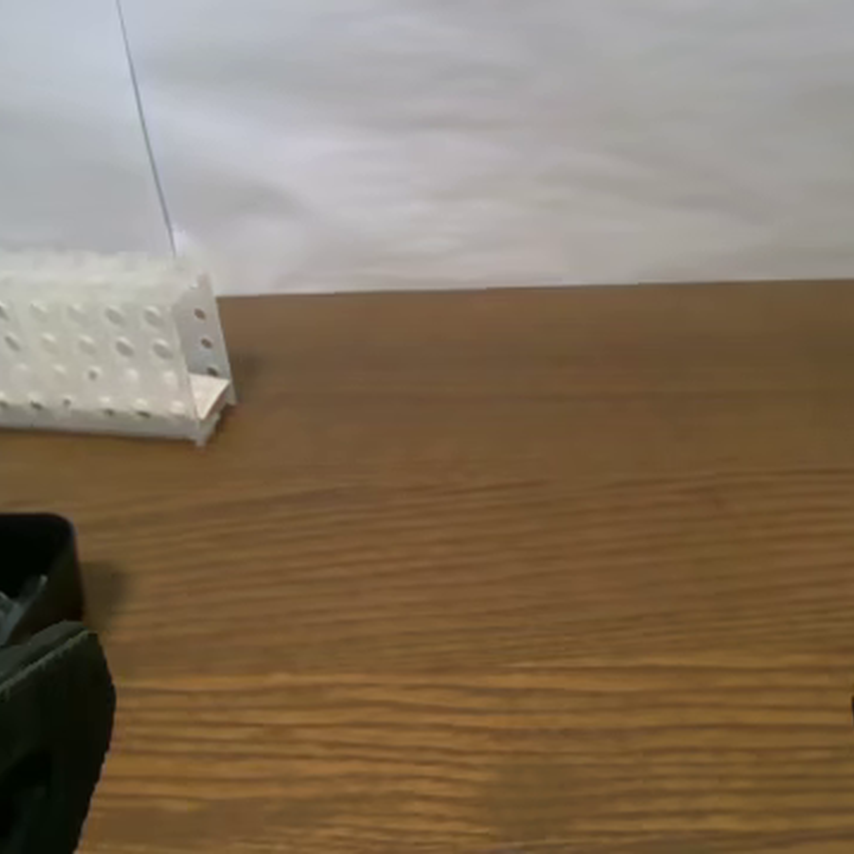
**Question:** How far forward along the gripper's pointing direction does the white rack @ (46, 340) sit relative to the gripper's fingertips, in centimetres? Reply in plain English.
**Answer:** Something like 32.9 cm.

